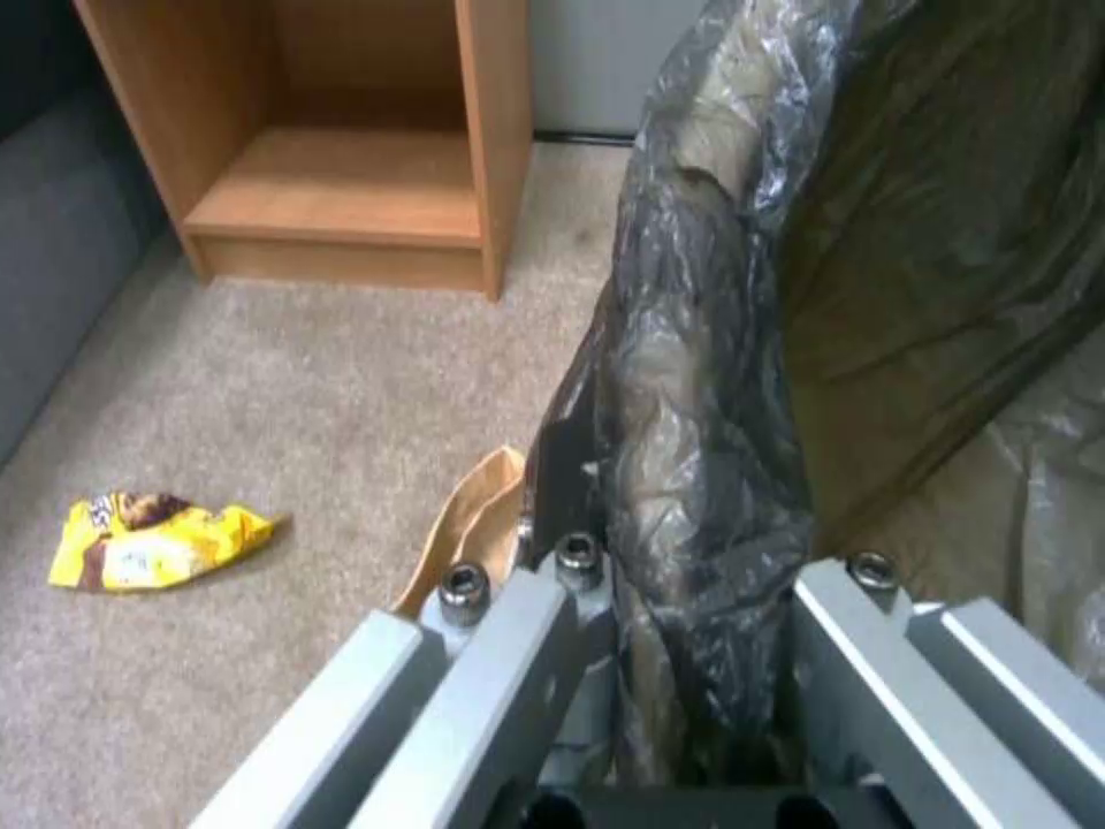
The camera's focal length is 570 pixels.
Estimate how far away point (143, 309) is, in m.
0.690
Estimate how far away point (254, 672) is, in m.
0.443
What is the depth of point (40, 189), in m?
0.593
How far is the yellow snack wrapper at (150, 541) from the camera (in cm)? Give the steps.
Actual size ≈ 16.7 cm
Edge pixels: (61, 541), (265, 541)
Size in the image = 265 - 61 = 204 px
Distance from the camera = focal length * actual size / size in the image = 570 * 16.7 / 204 = 46.7 cm
